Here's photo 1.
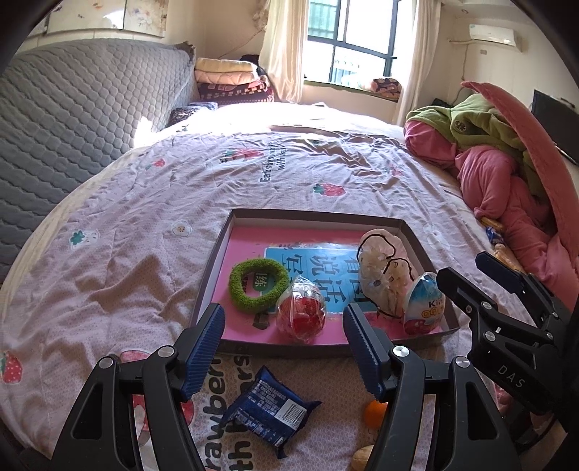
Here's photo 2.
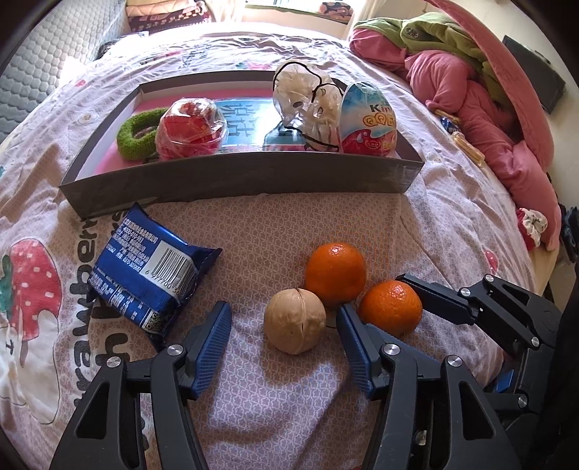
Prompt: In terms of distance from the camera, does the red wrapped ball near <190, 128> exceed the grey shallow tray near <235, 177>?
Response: no

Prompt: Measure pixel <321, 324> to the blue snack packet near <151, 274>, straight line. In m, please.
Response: 0.087 metres

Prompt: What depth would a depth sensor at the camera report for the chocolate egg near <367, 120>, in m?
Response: 0.132 metres

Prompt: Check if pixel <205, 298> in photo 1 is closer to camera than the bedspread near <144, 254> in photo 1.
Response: yes

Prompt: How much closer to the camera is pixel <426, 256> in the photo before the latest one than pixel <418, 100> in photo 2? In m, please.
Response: 0.191 metres

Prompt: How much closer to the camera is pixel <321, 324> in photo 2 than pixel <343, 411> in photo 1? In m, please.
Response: 0.067 metres

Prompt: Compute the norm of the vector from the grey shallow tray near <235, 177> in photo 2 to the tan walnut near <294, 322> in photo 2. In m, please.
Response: 0.097 metres

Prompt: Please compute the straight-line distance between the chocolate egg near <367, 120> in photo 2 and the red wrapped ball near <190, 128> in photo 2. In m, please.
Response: 0.119 metres

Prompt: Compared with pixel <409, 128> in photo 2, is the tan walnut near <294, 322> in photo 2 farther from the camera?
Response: no

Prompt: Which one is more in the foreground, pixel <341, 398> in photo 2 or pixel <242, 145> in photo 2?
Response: pixel <341, 398> in photo 2

